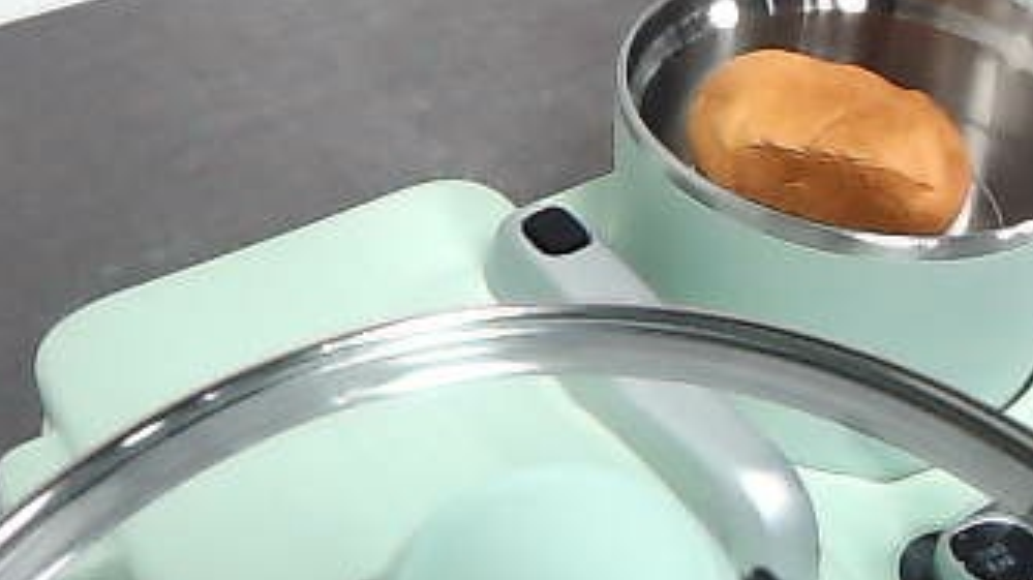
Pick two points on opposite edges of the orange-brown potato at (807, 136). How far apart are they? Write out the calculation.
Real size ≈ 9.0 cm
Edge pixels: (691, 109), (971, 176)
Apparent size = sqrt((971 - 691)^2 + (176 - 109)^2) = 288 px
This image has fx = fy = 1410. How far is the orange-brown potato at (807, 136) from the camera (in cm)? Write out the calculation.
Distance = focal length * real size / apparent size = 1410 * 9.0 / 288 = 44.1 cm
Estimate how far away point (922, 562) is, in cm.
41.2
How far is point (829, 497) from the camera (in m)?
0.435
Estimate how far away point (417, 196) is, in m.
0.498
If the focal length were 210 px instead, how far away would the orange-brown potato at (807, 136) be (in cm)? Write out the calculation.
Distance = focal length * real size / apparent size = 210 * 9.0 / 288 = 6.6 cm
